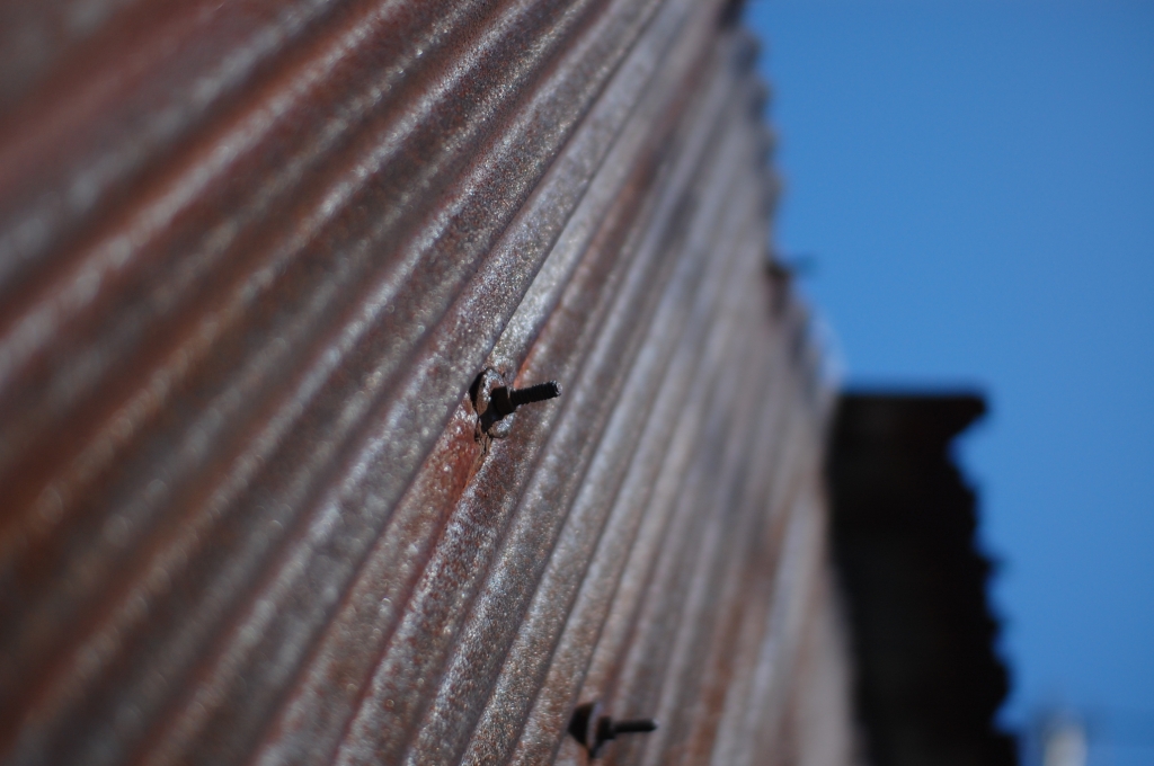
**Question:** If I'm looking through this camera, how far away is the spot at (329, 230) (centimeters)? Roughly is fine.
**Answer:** around 31 centimeters

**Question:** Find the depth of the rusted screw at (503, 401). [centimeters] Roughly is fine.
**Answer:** around 38 centimeters

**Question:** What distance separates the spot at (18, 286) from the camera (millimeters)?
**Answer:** around 238 millimeters

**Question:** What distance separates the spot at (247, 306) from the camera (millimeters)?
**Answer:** around 287 millimeters

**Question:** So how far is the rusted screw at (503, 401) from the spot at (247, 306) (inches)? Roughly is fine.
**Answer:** around 5 inches

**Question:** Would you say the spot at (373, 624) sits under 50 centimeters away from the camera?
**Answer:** yes

